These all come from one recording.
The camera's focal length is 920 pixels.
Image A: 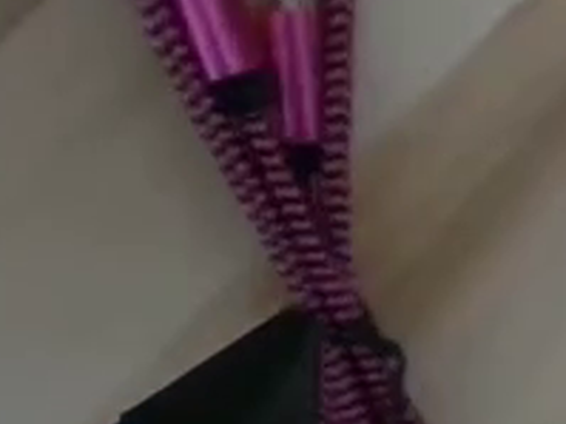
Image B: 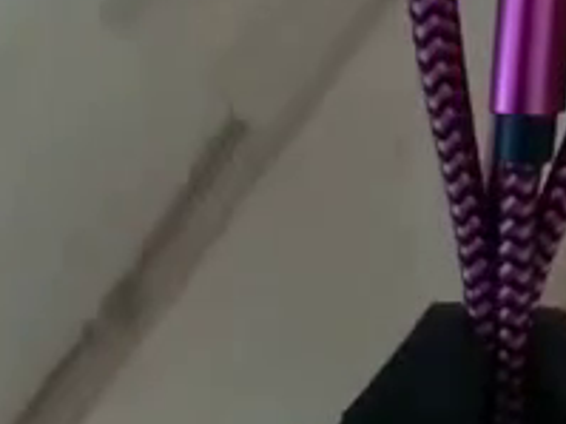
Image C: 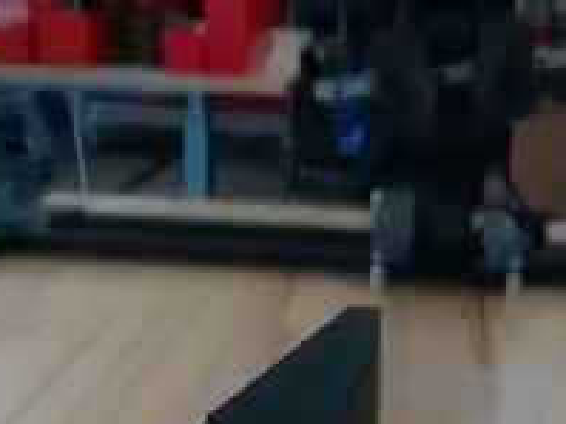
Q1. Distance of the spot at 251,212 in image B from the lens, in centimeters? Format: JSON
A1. {"estimate_cm": 15.9}

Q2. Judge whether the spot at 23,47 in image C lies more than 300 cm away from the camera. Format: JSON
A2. {"estimate": false}

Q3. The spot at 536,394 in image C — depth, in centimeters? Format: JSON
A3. {"estimate_cm": 54.0}

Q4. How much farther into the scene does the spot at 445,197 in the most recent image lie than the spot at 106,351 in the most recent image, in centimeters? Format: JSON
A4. {"estimate_cm": 10.6}

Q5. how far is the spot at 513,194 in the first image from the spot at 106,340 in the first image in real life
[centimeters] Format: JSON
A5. {"estimate_cm": 6.2}

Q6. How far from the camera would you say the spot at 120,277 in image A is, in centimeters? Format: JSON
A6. {"estimate_cm": 13.1}

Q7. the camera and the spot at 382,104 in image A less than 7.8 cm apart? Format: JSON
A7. {"estimate": false}

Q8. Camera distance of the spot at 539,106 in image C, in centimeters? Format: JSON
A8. {"estimate_cm": 54.5}

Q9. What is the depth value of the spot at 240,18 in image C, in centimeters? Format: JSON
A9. {"estimate_cm": 225.0}

